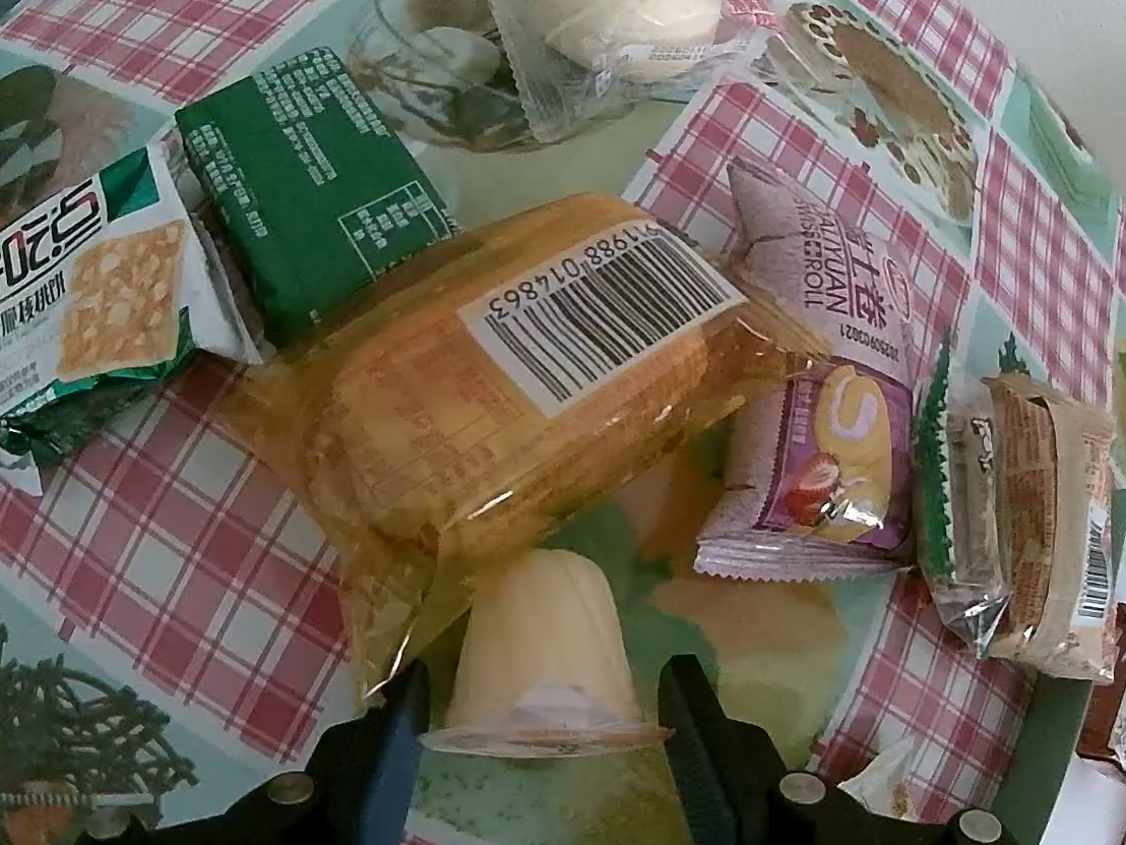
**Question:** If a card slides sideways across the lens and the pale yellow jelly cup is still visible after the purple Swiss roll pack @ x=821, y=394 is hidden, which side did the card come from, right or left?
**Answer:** Right.

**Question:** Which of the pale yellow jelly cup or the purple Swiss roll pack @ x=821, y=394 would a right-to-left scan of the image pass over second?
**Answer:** The pale yellow jelly cup.

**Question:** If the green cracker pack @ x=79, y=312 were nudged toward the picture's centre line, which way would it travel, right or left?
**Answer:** Right.

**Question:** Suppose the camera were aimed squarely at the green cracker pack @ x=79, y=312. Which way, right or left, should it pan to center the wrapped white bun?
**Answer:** Right.

